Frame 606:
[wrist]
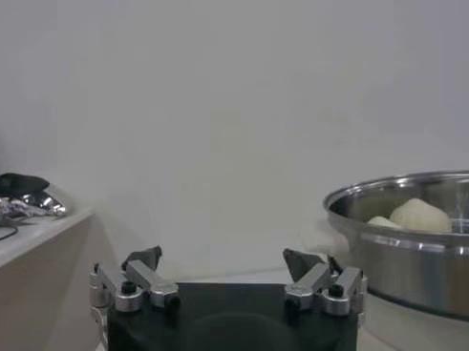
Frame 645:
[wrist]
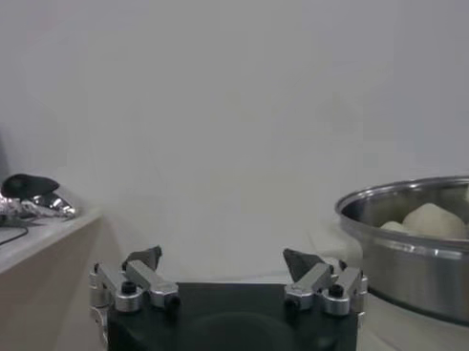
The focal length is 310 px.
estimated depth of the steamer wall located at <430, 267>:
26.5 centimetres
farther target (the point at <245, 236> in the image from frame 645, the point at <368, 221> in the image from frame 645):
the point at <245, 236> in the image from frame 645
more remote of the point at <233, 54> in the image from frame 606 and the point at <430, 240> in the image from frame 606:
the point at <233, 54> in the image from frame 606
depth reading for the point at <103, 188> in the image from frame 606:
68.4 centimetres
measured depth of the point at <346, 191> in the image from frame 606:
45.8 centimetres
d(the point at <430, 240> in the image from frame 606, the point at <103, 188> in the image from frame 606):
61.9 centimetres
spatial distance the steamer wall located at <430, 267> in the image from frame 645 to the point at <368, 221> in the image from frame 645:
19.1 centimetres
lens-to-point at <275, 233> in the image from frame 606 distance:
69.6 centimetres
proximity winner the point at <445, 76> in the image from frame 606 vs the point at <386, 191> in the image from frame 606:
the point at <386, 191> in the image from frame 606
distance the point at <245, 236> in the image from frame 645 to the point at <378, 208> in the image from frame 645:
30.6 centimetres
